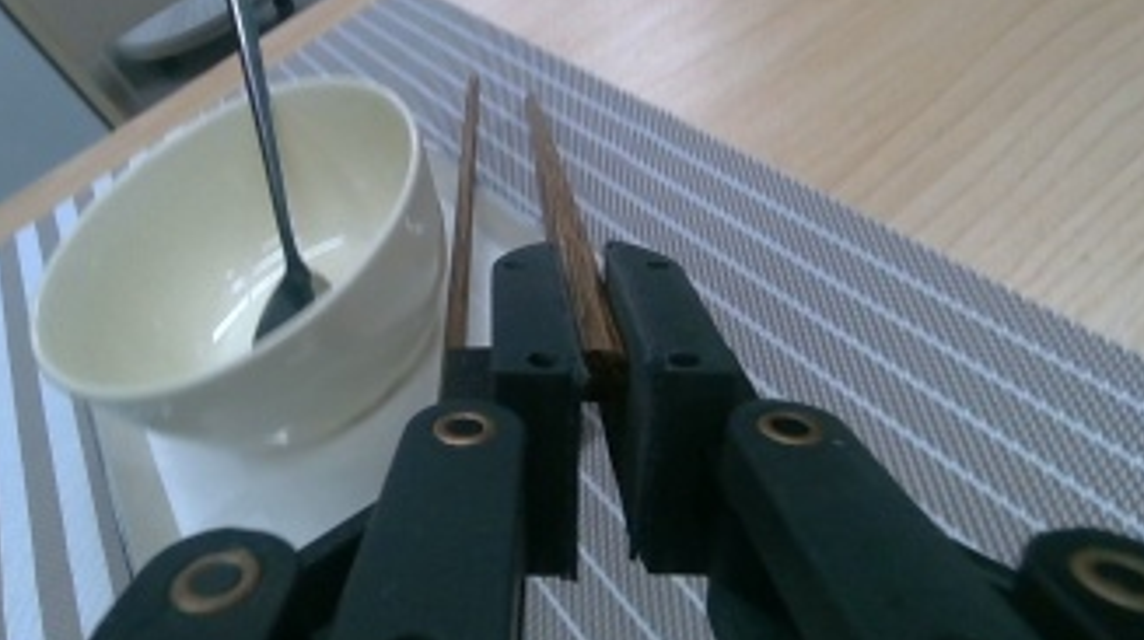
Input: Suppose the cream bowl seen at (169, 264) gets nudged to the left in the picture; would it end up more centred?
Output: No
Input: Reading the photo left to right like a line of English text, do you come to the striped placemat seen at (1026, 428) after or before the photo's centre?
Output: After
